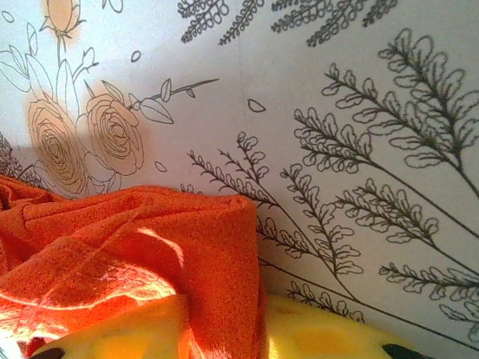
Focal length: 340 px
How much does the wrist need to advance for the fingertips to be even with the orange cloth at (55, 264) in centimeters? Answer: 0.9
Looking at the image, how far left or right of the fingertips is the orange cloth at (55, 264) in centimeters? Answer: left 4.8
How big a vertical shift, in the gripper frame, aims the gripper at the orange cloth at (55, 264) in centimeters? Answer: up 0.9
